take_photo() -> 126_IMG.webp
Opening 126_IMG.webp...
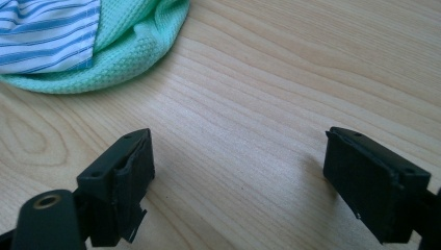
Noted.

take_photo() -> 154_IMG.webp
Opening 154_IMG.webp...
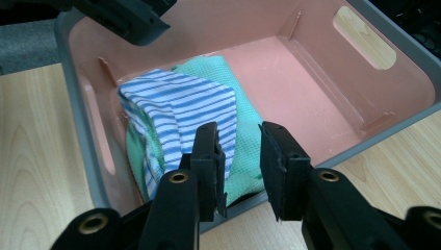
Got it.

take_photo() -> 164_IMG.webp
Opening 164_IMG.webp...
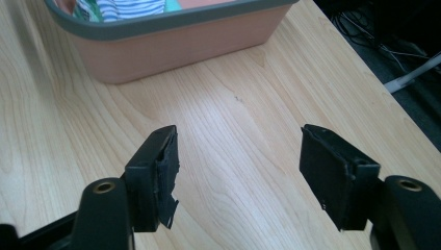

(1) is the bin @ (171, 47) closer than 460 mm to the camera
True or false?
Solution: True.
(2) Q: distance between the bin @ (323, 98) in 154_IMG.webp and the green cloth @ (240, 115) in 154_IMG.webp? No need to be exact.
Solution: About 112 mm.
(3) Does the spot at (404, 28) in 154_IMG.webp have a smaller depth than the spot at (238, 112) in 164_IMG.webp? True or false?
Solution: False.
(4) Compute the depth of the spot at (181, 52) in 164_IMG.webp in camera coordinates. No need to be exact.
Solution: About 246 mm.
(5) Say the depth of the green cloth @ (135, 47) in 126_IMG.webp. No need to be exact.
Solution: About 124 mm.
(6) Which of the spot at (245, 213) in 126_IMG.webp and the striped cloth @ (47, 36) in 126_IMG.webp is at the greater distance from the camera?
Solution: The striped cloth @ (47, 36) in 126_IMG.webp.
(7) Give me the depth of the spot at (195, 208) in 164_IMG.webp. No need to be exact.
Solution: About 214 mm.
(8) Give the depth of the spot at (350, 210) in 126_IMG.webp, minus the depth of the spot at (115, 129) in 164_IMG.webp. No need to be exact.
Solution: -125 mm.
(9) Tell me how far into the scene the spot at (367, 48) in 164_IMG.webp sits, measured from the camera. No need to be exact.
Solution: About 1526 mm.
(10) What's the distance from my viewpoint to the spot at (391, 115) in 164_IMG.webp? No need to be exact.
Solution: About 338 mm.
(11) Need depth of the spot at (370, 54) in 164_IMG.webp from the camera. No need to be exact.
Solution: About 1506 mm.
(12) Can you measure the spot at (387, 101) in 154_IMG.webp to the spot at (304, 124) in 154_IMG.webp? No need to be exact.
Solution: About 81 mm.
